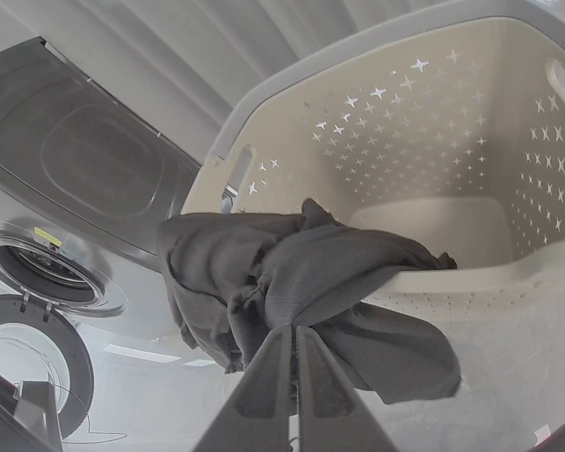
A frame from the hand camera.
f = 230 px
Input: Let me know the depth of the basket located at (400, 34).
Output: From where the picture was taken, the basket located at (400, 34) is about 17.7 cm away.
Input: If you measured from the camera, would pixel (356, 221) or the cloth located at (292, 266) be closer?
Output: Of the cloth located at (292, 266) and pixel (356, 221), the one nearer the lens is the cloth located at (292, 266).
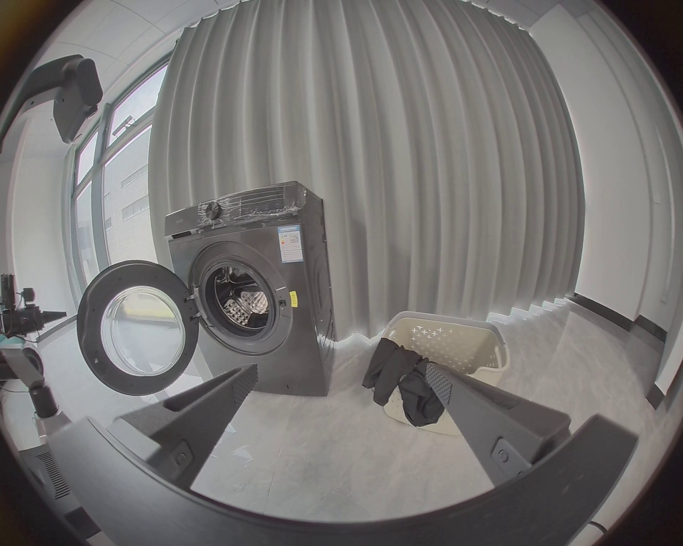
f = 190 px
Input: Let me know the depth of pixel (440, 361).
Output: From where the picture was taken, pixel (440, 361) is about 66.0 cm away.
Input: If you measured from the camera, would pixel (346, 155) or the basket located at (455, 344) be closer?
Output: Of the basket located at (455, 344) and pixel (346, 155), the one nearer the lens is the basket located at (455, 344).
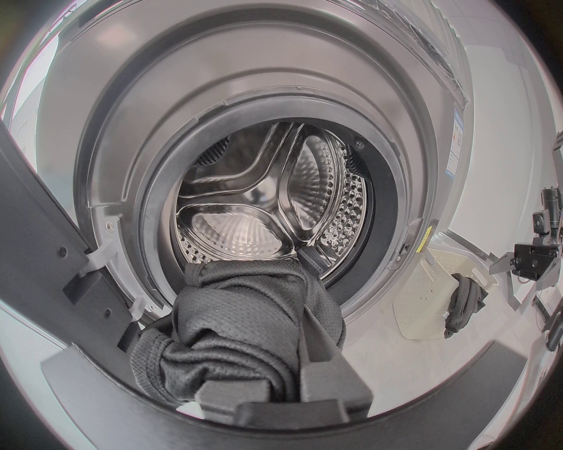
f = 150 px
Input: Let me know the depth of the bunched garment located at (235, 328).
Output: From where the picture was taken, the bunched garment located at (235, 328) is about 5.1 cm away.
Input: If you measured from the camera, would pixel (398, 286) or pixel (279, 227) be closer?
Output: Of pixel (279, 227) and pixel (398, 286), the one nearer the lens is pixel (398, 286).
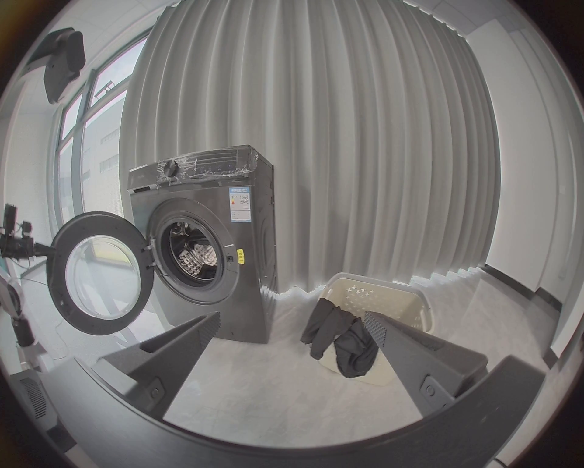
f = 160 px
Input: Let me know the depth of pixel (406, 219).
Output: From where the picture was taken, pixel (406, 219) is about 90.9 cm away.
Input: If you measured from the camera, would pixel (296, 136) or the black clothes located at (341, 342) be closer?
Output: Of the black clothes located at (341, 342) and pixel (296, 136), the one nearer the lens is the black clothes located at (341, 342).
